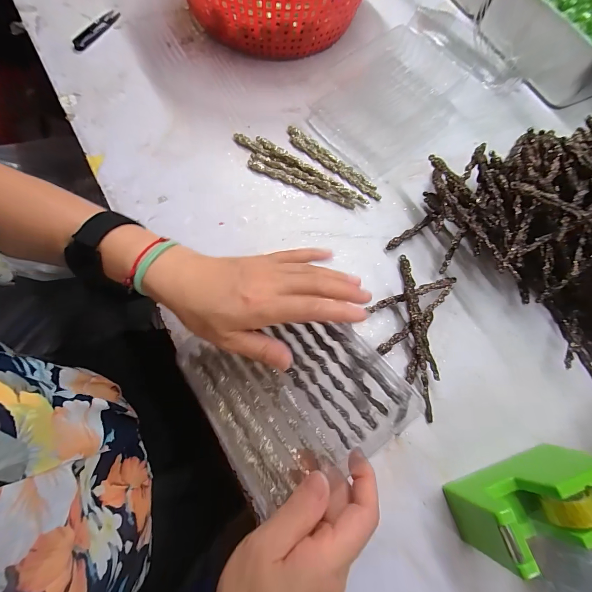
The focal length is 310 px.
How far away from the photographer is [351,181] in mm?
425

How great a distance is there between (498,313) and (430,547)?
265mm

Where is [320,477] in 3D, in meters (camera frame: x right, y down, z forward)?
(0.016, 0.122, 0.206)

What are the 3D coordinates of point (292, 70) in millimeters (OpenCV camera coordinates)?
(-6, -362, 493)

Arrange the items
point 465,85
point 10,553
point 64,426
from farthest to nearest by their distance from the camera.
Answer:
point 465,85, point 64,426, point 10,553

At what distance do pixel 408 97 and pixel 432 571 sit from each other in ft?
1.94

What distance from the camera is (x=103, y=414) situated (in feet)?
0.88

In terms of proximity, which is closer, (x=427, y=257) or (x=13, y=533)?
(x=13, y=533)

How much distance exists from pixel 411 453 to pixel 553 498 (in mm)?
115

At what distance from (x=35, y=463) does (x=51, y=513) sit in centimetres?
3.1

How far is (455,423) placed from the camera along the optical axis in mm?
333

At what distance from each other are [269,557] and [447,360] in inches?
10.59

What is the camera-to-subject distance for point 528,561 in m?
0.23

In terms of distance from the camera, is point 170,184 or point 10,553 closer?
point 10,553

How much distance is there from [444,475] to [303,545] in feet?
0.65

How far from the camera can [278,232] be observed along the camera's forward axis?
39.5cm

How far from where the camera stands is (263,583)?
6.98 inches

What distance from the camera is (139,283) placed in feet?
0.83

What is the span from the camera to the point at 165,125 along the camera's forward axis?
1.427ft

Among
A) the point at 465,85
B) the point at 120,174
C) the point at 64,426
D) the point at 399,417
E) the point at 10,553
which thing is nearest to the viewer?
the point at 10,553

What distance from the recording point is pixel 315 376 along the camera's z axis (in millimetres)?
261

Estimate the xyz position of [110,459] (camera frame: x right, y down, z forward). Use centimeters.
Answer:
(-15.8, 14.0, 26.2)
